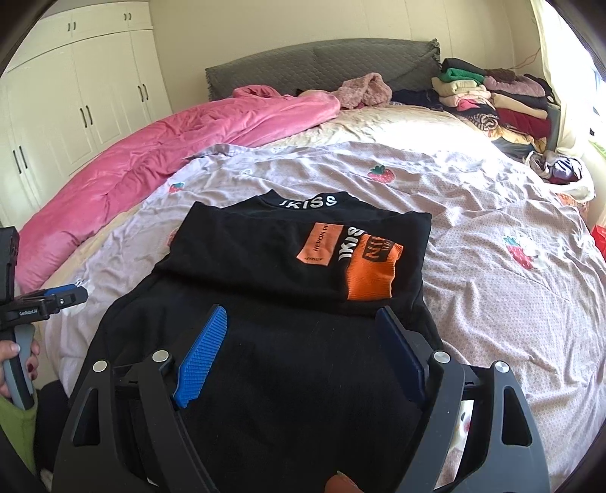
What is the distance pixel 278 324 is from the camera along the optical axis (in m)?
0.225

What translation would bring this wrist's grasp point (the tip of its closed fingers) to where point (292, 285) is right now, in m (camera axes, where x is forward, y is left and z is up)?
(0.115, 0.010, -0.003)

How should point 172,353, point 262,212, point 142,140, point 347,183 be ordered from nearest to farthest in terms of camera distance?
point 172,353, point 262,212, point 347,183, point 142,140

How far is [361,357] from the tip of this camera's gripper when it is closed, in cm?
9.1

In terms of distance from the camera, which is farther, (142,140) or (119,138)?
(119,138)

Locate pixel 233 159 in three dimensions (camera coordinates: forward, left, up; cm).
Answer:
(66.4, 20.9, 27.7)

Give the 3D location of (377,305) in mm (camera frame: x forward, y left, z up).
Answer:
(216, -75, -55)

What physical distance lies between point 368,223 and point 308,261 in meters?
0.103

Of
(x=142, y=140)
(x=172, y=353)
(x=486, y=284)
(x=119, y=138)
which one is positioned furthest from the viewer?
(x=119, y=138)

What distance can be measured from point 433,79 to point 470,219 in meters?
1.863

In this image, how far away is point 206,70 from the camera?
1.713 meters

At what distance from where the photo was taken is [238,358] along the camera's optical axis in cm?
19.6

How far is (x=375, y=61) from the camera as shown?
4.527ft

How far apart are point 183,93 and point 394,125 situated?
2.510 metres

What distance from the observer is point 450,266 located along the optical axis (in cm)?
24.5

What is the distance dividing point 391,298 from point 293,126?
2.963ft

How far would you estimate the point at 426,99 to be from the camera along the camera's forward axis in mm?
1304

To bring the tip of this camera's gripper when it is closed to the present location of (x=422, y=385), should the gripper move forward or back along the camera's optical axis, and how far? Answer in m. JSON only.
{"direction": "back", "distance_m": 0.069}

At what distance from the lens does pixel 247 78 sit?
171.6cm

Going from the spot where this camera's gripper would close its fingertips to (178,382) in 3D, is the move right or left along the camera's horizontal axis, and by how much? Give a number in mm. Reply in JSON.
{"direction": "left", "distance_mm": 42}

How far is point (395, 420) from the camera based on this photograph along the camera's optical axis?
0.128m

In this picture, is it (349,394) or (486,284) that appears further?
(486,284)

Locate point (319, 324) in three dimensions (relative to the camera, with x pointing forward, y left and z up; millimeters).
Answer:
(217, -17, -73)

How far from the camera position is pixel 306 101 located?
3.215ft

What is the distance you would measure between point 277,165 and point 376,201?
26.0 centimetres

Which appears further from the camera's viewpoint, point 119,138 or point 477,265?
point 119,138

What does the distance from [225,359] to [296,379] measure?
72mm
